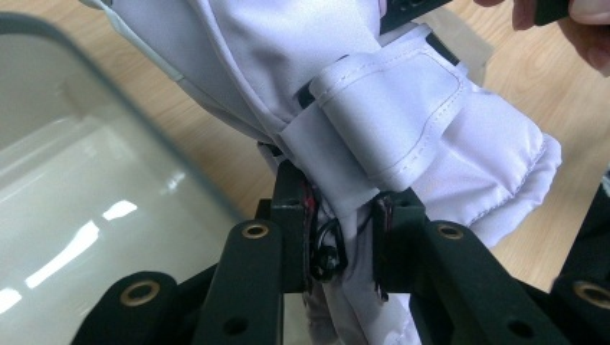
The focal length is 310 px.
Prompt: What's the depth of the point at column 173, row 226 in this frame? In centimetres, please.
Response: Approximately 22.3 cm

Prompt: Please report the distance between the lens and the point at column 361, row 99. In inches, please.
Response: Approximately 2.9 in

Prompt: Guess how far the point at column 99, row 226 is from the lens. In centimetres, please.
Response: Approximately 21.3 cm

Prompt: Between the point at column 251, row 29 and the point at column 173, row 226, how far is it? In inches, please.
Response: Approximately 7.1 in

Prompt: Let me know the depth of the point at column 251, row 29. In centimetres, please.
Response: Approximately 7.9 cm

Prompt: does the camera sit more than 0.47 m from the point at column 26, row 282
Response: Nope

